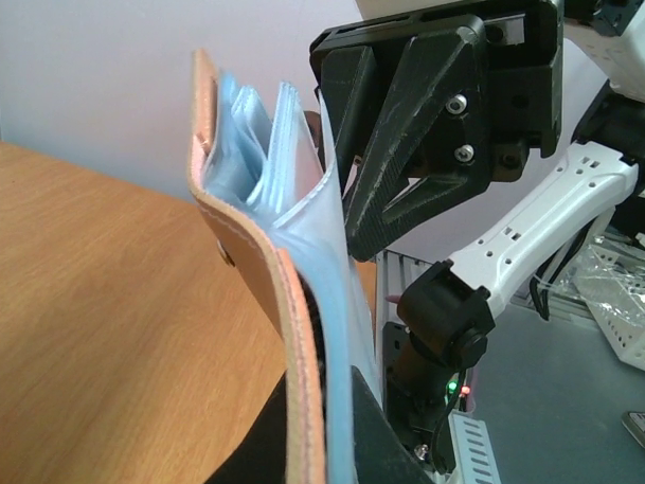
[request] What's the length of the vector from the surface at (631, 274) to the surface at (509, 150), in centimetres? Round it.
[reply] 73 cm
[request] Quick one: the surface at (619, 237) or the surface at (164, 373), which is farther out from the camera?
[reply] the surface at (619, 237)
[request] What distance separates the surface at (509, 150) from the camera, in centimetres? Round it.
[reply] 16 cm
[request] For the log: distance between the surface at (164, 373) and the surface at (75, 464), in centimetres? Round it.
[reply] 10 cm
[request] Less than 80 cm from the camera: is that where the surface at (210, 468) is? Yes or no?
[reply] yes
